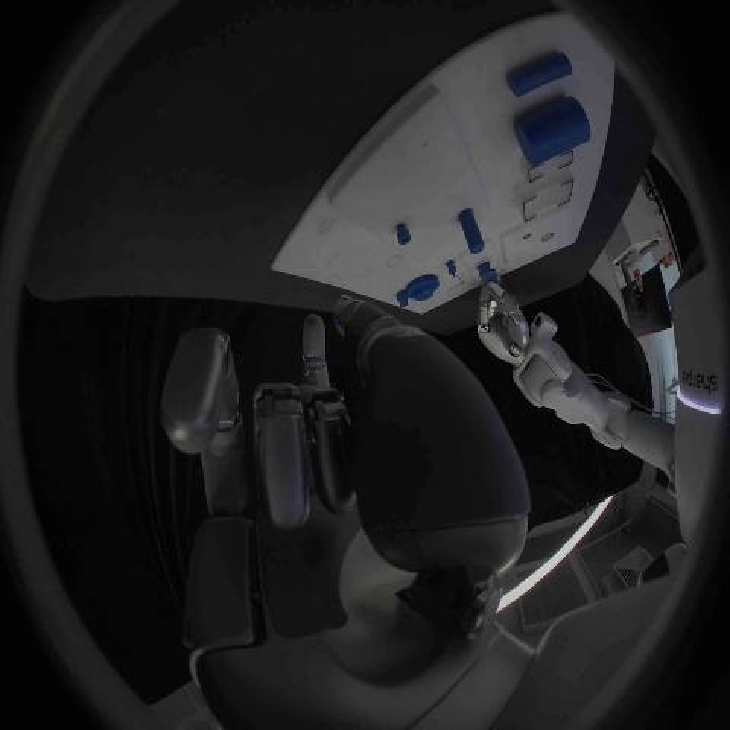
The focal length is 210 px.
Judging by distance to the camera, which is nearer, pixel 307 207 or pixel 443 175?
pixel 443 175

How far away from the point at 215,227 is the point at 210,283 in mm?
88

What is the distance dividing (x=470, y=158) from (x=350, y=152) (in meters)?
0.098

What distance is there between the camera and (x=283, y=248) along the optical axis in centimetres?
19.9

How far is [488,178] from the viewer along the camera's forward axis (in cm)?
15.0

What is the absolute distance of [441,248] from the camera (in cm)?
25.7

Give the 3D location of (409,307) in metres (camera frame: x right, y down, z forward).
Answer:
(0.112, -0.102, 0.451)

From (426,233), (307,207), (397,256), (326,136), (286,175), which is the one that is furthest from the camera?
(397,256)

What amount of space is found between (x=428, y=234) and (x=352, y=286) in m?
0.139

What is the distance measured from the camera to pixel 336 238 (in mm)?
206

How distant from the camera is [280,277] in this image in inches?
10.01

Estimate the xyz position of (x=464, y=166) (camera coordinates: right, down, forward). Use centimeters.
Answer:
(8.7, -13.2, 12.7)

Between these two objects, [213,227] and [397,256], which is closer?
[213,227]

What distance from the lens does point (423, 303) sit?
443 millimetres

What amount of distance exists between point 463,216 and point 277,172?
179mm

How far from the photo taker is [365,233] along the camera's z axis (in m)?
0.208

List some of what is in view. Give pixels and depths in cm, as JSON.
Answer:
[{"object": "board", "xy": [457, 169], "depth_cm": 13.0}]

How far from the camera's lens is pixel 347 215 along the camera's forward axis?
0.533 ft
